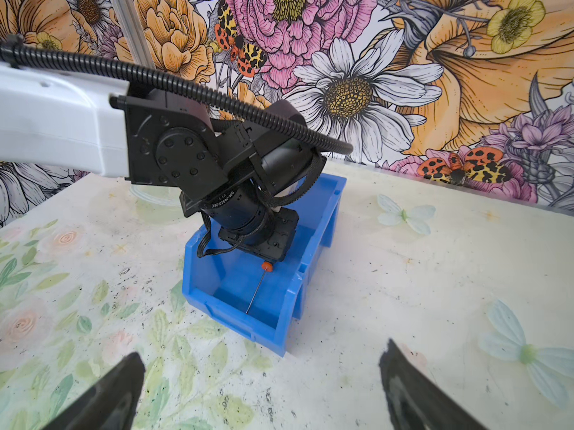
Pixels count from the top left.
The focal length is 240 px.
Input: How far off is the surface at [107, 315] from whoever took this picture? (Unit: centimetres)
Output: It's 34.5 cm away.
Input: Camera-to-surface at [48, 249] range? (Unit: centimetres)
Output: Estimated at 44.2 cm.
Input: I'd like the distance from the camera to the surface at [156, 149]. (Unit: centimetres)
Output: It's roughly 16.5 cm from the lens.
